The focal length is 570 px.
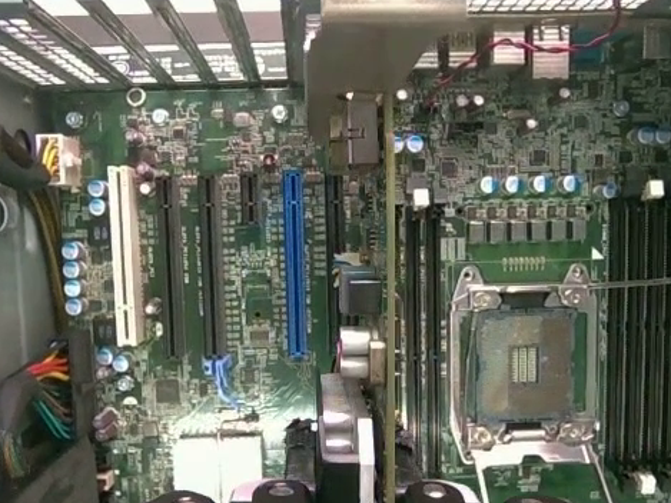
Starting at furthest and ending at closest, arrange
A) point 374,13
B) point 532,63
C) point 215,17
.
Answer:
point 532,63 → point 215,17 → point 374,13

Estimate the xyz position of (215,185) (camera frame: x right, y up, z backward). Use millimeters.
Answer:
(-58, 32, -270)

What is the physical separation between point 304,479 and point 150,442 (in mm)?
188

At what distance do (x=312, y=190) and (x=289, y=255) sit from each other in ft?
0.110

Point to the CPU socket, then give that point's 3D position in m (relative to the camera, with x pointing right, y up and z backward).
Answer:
(522, 360), at (0.096, -0.056, -0.288)

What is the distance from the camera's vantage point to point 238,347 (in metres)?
0.280

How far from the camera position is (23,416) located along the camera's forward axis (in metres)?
0.220

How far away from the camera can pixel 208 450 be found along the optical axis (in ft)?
0.913

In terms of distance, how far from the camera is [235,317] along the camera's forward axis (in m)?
0.280

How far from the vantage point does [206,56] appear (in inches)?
9.14

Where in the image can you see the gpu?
(389, 283)

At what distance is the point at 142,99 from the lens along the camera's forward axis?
0.272 meters

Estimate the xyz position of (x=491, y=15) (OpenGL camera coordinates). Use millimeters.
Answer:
(67, 101, -246)

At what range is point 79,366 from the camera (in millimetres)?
259

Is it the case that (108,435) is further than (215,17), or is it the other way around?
(108,435)

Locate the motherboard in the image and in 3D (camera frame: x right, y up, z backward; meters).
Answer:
(535, 167), at (0.100, 0.042, -0.286)

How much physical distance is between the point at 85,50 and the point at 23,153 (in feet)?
0.179

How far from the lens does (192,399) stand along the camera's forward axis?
280 mm

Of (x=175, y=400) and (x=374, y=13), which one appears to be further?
(x=175, y=400)

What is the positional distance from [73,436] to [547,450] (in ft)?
0.756
